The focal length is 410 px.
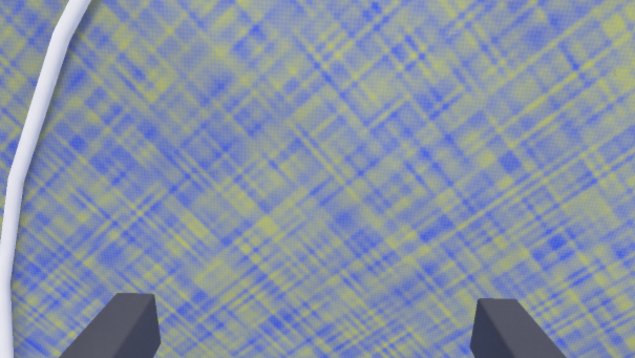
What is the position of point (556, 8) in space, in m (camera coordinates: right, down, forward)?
(0.070, -0.049, 0.119)

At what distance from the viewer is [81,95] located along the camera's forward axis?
0.134m

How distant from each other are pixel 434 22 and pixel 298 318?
0.117 m

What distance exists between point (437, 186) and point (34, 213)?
14.7 cm

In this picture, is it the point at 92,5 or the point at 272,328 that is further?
the point at 272,328

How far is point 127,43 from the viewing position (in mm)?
128

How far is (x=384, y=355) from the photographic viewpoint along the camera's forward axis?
164 millimetres

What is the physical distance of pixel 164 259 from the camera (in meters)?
0.154

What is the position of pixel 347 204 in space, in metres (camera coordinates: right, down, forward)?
(0.011, 0.009, 0.143)

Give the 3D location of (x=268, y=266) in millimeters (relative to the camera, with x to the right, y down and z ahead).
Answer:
(-19, 33, 153)

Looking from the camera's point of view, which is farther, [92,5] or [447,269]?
[447,269]

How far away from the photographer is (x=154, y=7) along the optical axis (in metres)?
0.124

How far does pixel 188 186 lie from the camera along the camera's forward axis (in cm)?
14.3

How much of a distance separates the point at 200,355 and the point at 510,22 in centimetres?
16.7

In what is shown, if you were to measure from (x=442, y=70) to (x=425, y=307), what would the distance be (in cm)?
8.7

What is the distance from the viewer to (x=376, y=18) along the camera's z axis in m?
0.122

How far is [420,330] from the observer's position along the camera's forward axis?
15.9cm

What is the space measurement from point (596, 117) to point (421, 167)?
2.20 inches

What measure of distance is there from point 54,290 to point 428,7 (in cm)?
17.3

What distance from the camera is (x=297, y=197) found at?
0.469 feet
